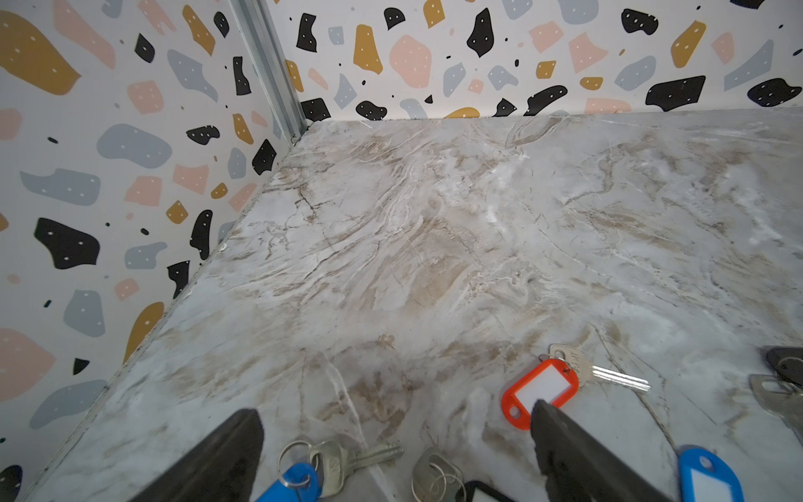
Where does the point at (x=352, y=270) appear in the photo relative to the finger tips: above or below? In the photo, the point at (x=352, y=270) is above the finger tips.
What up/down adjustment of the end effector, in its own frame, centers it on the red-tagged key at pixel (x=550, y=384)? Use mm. Go 47 mm down.
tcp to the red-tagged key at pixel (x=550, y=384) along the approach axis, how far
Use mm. 55 mm along the approach axis.
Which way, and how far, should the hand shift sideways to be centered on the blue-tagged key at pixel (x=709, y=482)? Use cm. From here, 14.7 cm right.
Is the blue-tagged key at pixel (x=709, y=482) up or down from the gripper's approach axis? Move down.
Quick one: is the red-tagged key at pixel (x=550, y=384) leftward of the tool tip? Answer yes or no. No
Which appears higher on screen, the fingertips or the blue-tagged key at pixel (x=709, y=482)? The fingertips are higher in the picture.
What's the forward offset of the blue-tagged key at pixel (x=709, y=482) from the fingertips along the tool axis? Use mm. 12 mm forward.
